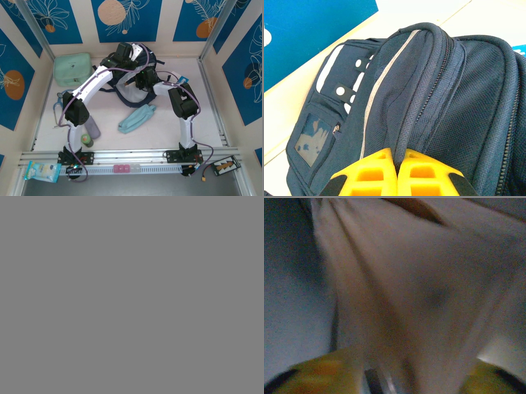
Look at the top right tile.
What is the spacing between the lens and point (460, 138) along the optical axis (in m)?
0.092

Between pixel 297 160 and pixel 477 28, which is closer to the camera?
pixel 297 160

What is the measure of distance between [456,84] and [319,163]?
280 millimetres

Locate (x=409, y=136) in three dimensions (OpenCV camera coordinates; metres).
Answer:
(0.007, 0.019, 0.079)

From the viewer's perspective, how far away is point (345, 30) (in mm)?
360

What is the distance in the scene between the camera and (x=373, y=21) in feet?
1.268

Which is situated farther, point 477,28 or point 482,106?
point 477,28

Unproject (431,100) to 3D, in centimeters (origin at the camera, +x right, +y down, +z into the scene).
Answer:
(2.0, 0.2, 9.1)

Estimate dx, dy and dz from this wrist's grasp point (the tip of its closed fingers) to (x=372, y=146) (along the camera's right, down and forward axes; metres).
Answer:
(-0.017, -0.002, 0.014)

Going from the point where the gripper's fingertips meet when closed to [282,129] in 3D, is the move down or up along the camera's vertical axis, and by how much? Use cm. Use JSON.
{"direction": "down", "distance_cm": 4.8}

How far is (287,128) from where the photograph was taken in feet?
1.372

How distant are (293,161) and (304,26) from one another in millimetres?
255

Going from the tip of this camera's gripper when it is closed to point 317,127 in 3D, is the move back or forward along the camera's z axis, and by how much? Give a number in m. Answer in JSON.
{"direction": "forward", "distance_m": 0.215}

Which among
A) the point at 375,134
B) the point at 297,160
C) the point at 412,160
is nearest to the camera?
the point at 412,160

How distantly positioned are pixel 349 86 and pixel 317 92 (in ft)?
0.219

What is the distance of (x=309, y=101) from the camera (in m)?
0.329

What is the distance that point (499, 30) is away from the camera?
0.439 m

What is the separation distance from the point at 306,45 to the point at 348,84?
0.391ft

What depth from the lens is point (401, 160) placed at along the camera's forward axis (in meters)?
0.075

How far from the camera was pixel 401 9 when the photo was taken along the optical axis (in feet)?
1.361

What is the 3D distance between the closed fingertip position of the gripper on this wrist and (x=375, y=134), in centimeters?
2.3

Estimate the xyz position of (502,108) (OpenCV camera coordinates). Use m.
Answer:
(0.058, 0.006, 0.086)

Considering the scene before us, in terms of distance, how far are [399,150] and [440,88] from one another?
1.66 inches

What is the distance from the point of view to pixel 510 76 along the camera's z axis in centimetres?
9.1

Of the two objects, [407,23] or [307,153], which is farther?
[407,23]

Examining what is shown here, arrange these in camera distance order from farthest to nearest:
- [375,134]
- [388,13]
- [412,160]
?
[388,13] → [375,134] → [412,160]

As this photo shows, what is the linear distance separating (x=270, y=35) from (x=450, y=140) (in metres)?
0.336
